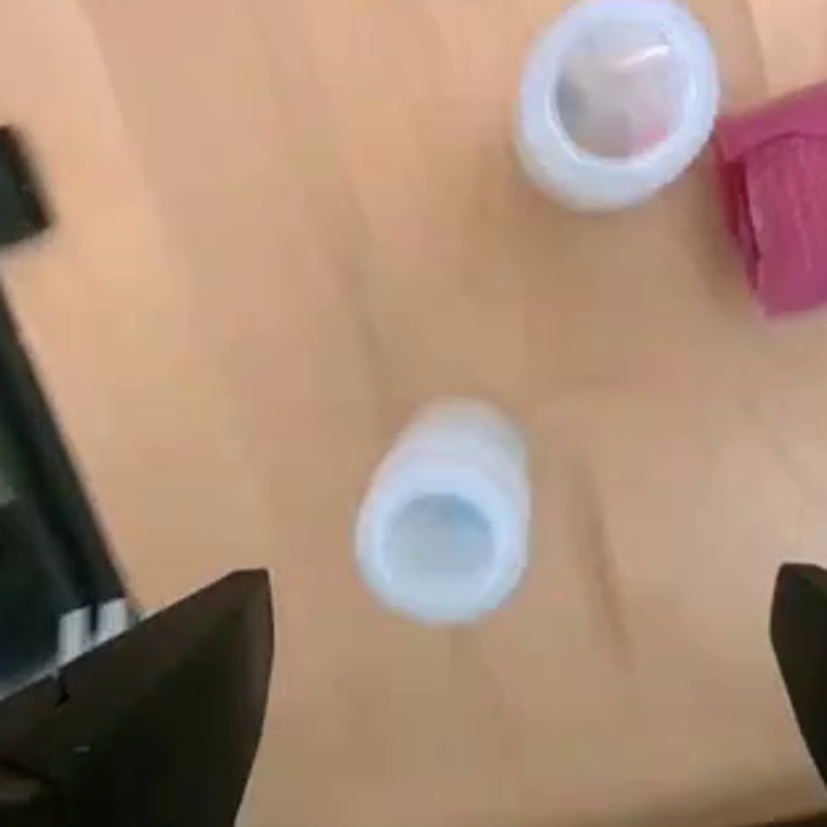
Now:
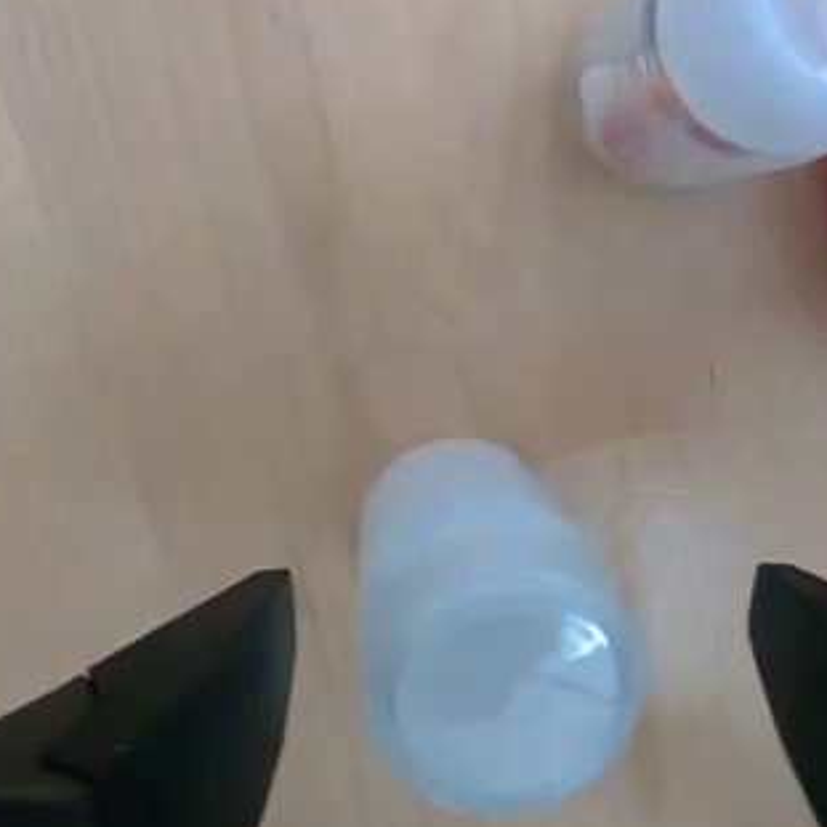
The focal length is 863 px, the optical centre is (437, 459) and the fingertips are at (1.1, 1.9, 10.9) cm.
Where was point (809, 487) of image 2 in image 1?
[728, 424]
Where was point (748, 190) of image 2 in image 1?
[660, 210]
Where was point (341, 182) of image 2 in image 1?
[365, 221]
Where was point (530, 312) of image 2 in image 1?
[505, 305]
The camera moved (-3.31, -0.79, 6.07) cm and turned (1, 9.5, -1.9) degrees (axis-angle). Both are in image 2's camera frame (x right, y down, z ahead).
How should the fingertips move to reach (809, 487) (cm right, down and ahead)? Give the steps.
In image 1: (728, 424)
Lens distortion: small
With the camera's turn undone = (728, 424) rotated by (-1, -9.5, 1.9) degrees = (576, 447)
Disparity in x = 576 - 809 = -233 px
Pixels from centre = 576 - 437 = 139 px
Depth = (focal length · move right - pixels from centre · move ahead) / disparity = (863 · (-3.31) - 139 · 6.07) / (-233) = (-2856.53 - 843.73) / (-233) = -3700.26 / (-233) = 15.9 cm
Right of the camera = (x - centre x) · depth / focal length = (809 - 437) · 15.9 / 863 = 6.9 cm
Down from the camera = (y - centre y) · depth / focal length = (487 - 459) · 15.9 / 863 = 0.5 cm
Offset = (right, down, depth) - fingertips = (6.9, 0.5, 15.9) - (1.1, 1.9, 10.9) = (5.8, -1.4, 5.0) cm
Between the fingers? no
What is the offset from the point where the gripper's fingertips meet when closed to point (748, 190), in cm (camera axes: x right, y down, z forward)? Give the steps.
In image 1: (660, 210)
Lens distortion: small
With the camera's turn undone = (660, 210) rotated by (-1, -9.5, 1.9) degrees = (519, 238)
Disparity in x = 519 - 748 = -229 px
Pixels from centre = 519 - 437 = 82 px
Depth = (focal length · move right - pixels from centre · move ahead) / disparity = (863 · (-3.31) - 82 · 6.07) / (-229) = (-2856.53 - 497.74) / (-229) = -3354.27 / (-229) = 14.6 cm
Right of the camera = (x - centre x) · depth / focal length = (748 - 437) · 14.6 / 863 = 5.3 cm
Down from the camera = (y - centre y) · depth / focal length = (190 - 459) · 14.6 / 863 = -4.6 cm
Offset = (right, down, depth) - fingertips = (5.3, -4.6, 14.6) - (1.1, 1.9, 10.9) = (4.2, -6.5, 3.7) cm
Between the fingers? no
